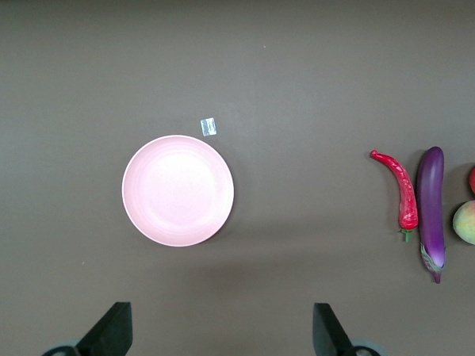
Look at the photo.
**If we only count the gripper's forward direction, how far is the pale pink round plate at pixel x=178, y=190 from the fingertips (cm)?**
About 39.7 centimeters along the axis.

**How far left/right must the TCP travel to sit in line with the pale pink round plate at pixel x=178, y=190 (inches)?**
Looks like 4.2 inches left.

